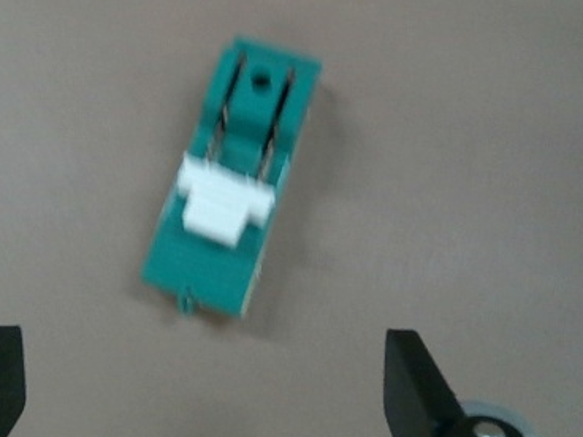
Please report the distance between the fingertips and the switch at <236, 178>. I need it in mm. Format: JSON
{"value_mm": 91}
